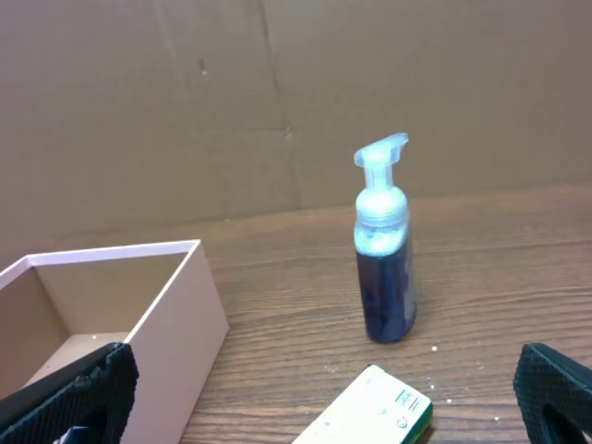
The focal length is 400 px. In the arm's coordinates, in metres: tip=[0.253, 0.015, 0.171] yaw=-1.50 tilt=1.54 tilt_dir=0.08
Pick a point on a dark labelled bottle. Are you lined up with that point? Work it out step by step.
Dark labelled bottle: pixel (381, 230)
Where the gripper would land if lowered vertically: below the image
Gap right in the image ≈ 0.036 m
Gap up in the image ≈ 0.204 m
Image right, in the arm's axes = (cos(yaw), sin(yaw)) = (cos(-1.50), sin(-1.50)) = (0.071, -0.997)
Image up, in the arm's axes = (-sin(yaw), cos(yaw)) = (0.997, 0.071)
Move = gap right × image right + gap up × image up = 0.036 × (0.071, -0.997) + 0.204 × (0.997, 0.071) = (0.206, -0.021) m
Target = tip + move = (0.253, 0.015) + (0.206, -0.021) = (0.459, -0.006) m
Distance to move = √(0.206² + (-0.021)²) = 0.207 m
Lined up (within 0.02 m)? 0.207 ≥ 0.02, so no
